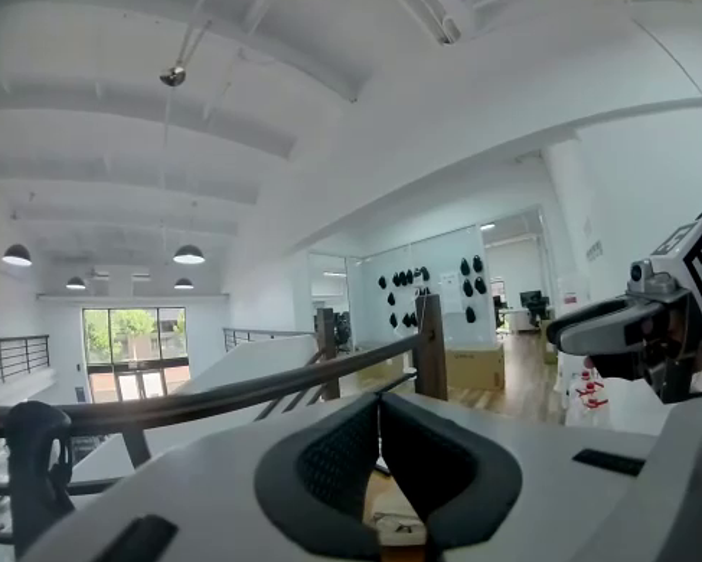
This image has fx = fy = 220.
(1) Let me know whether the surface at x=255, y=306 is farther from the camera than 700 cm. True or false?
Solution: false
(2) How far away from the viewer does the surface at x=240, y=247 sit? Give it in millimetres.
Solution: 4734
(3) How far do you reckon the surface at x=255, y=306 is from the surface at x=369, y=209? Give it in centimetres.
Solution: 355.5
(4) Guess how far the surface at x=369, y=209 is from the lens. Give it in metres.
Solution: 1.995
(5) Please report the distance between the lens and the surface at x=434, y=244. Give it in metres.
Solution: 3.429
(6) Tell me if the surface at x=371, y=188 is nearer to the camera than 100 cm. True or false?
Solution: false
